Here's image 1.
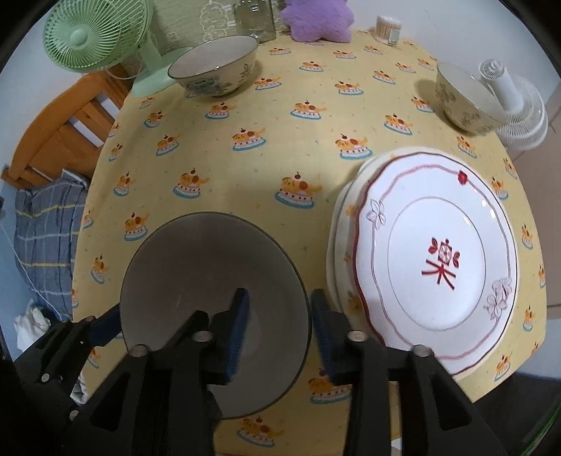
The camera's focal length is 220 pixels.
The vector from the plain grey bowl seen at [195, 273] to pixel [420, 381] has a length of 14.2 centimeters.
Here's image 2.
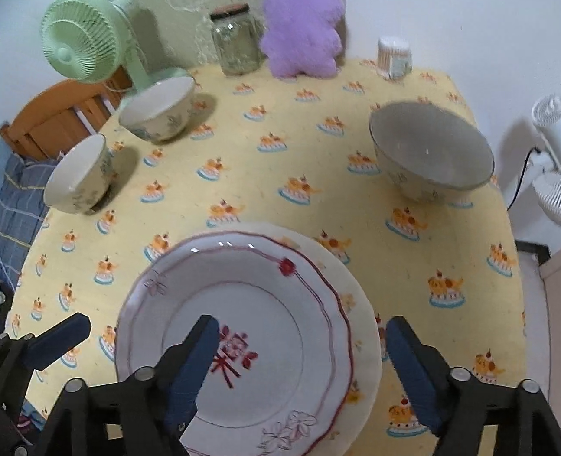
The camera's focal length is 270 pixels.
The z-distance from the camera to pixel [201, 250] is 20.2 centimeters.
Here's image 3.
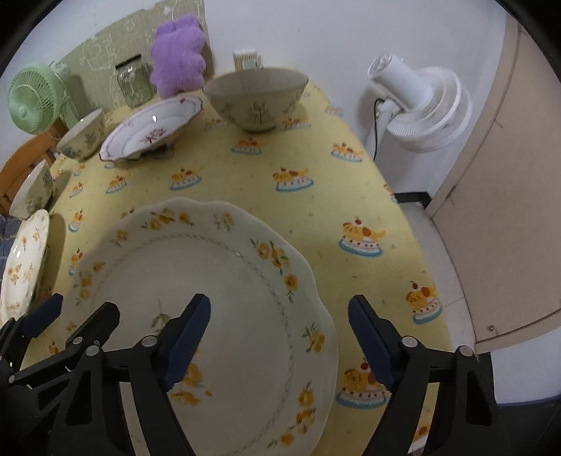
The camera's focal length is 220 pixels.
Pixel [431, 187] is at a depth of 99.3 centimeters.
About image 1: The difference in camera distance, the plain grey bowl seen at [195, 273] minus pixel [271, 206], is -6.0 centimeters.
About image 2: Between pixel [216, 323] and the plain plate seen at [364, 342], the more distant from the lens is the plain plate seen at [364, 342].
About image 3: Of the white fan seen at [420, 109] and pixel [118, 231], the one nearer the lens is pixel [118, 231].
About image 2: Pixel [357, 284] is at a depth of 17.8 centimeters.
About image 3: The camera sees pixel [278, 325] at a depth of 12.6 centimeters.
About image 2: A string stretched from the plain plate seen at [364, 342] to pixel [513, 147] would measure 71.8 centimeters.
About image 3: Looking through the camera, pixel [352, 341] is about 13.0 centimeters away.
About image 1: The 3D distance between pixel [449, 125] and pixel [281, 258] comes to 31.4 centimeters.
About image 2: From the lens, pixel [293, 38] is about 35.3 centimeters away.
